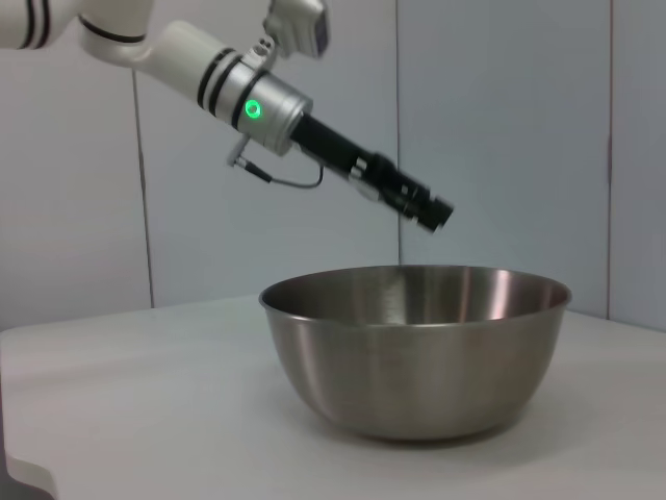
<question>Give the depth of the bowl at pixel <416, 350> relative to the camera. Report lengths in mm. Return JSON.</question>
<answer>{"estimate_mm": 370}</answer>
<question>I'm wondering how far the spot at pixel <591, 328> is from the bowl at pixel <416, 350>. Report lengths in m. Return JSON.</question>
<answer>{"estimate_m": 0.384}</answer>
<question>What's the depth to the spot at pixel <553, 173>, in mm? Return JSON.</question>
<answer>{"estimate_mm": 748}</answer>
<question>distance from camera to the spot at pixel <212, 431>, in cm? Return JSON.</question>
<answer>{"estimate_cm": 44.9}</answer>
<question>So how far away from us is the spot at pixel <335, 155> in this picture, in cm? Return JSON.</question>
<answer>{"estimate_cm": 51.7}</answer>
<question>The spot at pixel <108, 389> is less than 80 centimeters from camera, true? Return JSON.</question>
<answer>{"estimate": true}</answer>
